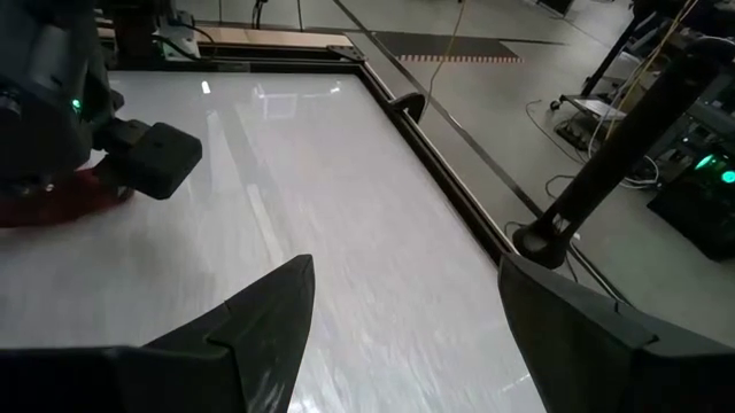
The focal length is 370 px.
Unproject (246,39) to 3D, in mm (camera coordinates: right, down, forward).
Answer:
(-235, -319, 694)

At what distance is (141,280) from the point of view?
33.7 cm

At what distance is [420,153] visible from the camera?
1.889 ft

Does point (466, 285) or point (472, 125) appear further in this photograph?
point (472, 125)

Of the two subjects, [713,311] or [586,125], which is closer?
[713,311]

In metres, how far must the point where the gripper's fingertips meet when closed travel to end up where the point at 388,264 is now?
0.31

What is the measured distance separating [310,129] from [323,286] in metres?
0.28

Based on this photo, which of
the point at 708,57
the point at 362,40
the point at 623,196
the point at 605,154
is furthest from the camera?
the point at 362,40

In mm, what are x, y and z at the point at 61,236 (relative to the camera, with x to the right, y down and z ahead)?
(-294, 26, 349)

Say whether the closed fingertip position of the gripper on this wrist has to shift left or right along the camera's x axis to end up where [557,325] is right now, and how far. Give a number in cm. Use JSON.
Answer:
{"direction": "right", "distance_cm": 2.8}

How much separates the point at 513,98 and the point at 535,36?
1.97 meters

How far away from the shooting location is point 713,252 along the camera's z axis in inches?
83.05

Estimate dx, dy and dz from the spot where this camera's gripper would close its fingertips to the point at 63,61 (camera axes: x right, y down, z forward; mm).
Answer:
(-160, -90, 70)

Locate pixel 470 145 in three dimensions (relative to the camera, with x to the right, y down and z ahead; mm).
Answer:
(620, -406, 2348)

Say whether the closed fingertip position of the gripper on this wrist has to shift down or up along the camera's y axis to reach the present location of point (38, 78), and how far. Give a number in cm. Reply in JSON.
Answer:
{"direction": "up", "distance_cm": 7.8}

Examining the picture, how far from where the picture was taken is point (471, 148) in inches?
91.30

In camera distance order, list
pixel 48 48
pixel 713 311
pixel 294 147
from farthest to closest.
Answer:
pixel 713 311 → pixel 294 147 → pixel 48 48

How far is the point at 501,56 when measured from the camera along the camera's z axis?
3621 millimetres

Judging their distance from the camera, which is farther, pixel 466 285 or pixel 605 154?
pixel 605 154

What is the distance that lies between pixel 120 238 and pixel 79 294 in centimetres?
6.4

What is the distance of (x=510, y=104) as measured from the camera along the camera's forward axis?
290.8 centimetres

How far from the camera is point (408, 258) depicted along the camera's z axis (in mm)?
431

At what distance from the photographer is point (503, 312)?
0.41 metres

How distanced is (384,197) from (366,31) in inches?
125.03

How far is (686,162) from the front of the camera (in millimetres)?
2498

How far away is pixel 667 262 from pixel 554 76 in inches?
88.89

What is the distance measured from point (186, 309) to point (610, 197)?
8.545 feet
